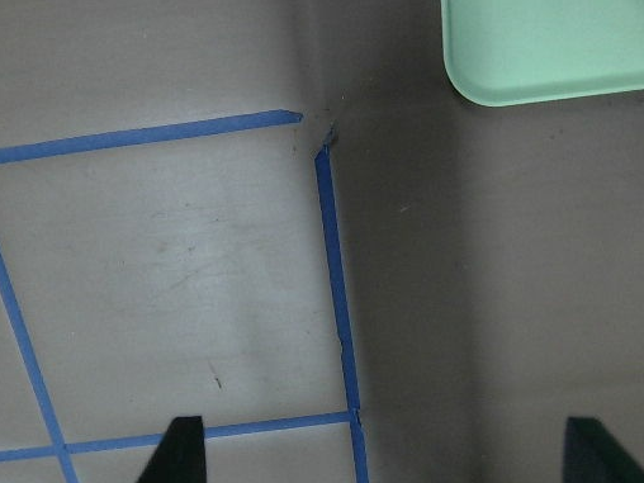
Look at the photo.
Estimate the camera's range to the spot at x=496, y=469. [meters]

0.492 m

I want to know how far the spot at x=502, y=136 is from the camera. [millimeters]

398 mm

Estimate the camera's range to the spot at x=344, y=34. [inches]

14.8 in

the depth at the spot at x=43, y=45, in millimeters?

376 mm

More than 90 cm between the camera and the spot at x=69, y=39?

no

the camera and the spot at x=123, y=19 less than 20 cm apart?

no

